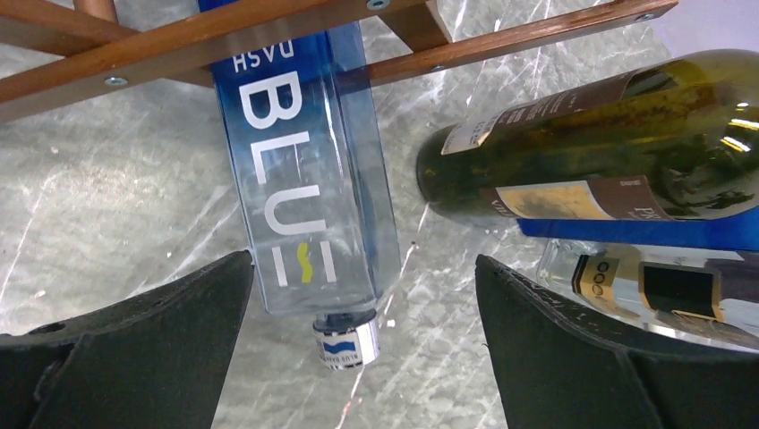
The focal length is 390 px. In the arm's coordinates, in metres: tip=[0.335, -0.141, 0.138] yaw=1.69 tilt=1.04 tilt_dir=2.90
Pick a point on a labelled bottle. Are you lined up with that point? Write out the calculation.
Labelled bottle: pixel (684, 290)
Where the gripper would land if it went straight down: (338, 259)
Error right in the image ≈ 0.251 m
Error up in the image ≈ -0.025 m
Image right, in the arm's axes = (cos(yaw), sin(yaw)) = (cos(1.69), sin(1.69)) = (-0.119, 0.993)
Image up, in the arm's axes = (-sin(yaw), cos(yaw)) = (-0.993, -0.119)
Move = error right * image right + error up * image up = 0.251 * (-0.119, 0.993) + (-0.025) * (-0.993, -0.119) = (-0.005, 0.252) m
New position = tip + move = (0.335, -0.141) + (-0.005, 0.252) = (0.330, 0.111) m
Length of the move = sqrt((-0.005)^2 + 0.252^2) = 0.252 m
Lined up (within 0.02 m)? 0.252 >= 0.02, so no
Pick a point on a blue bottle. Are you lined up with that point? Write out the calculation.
Blue bottle: pixel (729, 232)
Where the gripper would land if it went straight down: (338, 259)
Error right in the image ≈ 0.226 m
Error up in the image ≈ 0.015 m
Image right, in the arm's axes = (cos(yaw), sin(yaw)) = (cos(1.69), sin(1.69)) = (-0.119, 0.993)
Image up, in the arm's axes = (-sin(yaw), cos(yaw)) = (-0.993, -0.119)
Move = error right * image right + error up * image up = 0.226 * (-0.119, 0.993) + 0.015 * (-0.993, -0.119) = (-0.042, 0.223) m
New position = tip + move = (0.335, -0.141) + (-0.042, 0.223) = (0.293, 0.082) m
Length of the move = sqrt((-0.042)^2 + 0.223^2) = 0.227 m
Lined up (within 0.02 m)? 0.227 >= 0.02, so no
